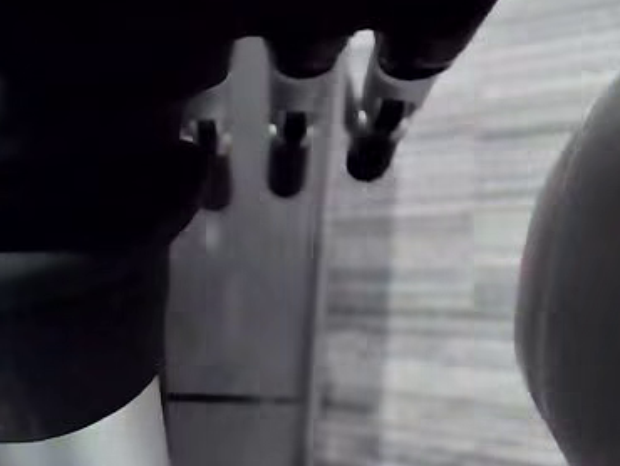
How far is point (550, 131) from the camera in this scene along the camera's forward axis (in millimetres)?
590

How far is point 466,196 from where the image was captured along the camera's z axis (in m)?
0.606

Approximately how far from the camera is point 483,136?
24.29 inches

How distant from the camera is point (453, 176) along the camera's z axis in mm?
618

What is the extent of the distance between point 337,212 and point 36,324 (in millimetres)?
610

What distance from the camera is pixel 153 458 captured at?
0.098m

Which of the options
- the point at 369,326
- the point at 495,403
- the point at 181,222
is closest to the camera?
the point at 181,222

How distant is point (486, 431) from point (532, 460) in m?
0.045

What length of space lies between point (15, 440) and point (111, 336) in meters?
0.022

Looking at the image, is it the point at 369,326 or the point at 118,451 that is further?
the point at 369,326

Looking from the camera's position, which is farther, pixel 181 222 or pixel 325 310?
pixel 325 310

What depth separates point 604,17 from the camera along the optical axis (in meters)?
0.602

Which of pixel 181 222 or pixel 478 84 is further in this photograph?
pixel 478 84

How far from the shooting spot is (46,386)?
6.3 centimetres

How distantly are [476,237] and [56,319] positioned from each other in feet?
1.882

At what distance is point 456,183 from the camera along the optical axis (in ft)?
2.015

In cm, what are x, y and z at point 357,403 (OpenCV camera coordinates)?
(5.3, 19.5, 58.9)

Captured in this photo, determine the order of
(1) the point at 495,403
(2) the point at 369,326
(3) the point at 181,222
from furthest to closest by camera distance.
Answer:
(2) the point at 369,326 → (1) the point at 495,403 → (3) the point at 181,222

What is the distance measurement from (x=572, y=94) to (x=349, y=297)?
0.326 metres

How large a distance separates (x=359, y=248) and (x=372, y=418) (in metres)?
0.199

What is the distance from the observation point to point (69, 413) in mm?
68

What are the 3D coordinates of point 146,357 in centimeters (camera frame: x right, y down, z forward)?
(-2.5, 1.9, 7.6)

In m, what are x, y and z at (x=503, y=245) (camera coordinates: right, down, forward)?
(0.205, 0.014, 0.577)
